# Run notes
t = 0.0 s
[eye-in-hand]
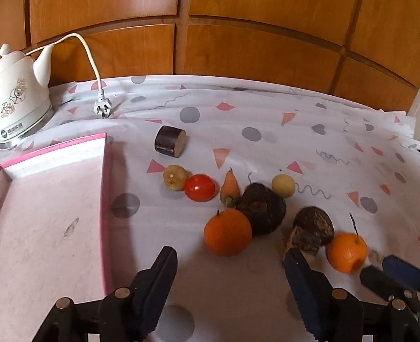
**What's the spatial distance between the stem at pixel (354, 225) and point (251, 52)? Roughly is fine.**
Just about 0.39 metres.

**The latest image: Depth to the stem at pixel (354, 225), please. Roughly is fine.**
0.21 metres from the camera.

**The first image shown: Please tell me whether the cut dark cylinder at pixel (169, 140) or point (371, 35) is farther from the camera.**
I think point (371, 35).

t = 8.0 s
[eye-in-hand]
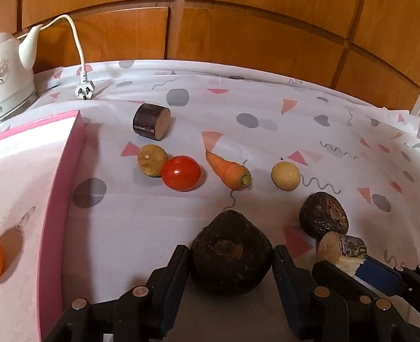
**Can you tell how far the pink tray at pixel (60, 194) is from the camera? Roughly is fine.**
0.12 metres.

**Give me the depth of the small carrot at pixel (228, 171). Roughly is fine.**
Approximately 0.18 metres.

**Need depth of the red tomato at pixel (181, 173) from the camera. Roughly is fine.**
It's 0.16 metres away.

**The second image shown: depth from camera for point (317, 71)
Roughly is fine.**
Roughly 0.42 metres.

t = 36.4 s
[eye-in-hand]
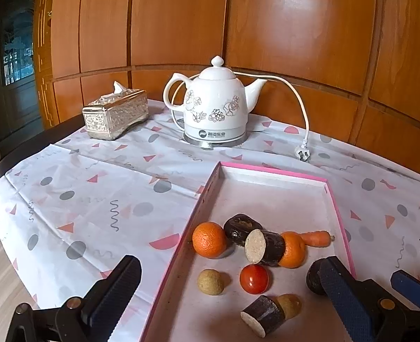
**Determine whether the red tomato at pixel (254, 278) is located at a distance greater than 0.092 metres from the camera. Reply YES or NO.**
YES

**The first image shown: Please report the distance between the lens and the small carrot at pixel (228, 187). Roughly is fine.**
0.21 metres from the camera.

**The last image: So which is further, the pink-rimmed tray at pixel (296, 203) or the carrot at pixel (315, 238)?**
The pink-rimmed tray.

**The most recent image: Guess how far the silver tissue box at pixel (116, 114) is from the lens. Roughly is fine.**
The depth is 0.51 metres.

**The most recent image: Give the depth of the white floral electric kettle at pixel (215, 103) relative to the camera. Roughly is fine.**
The camera is 0.42 metres from the white floral electric kettle at pixel (215, 103).

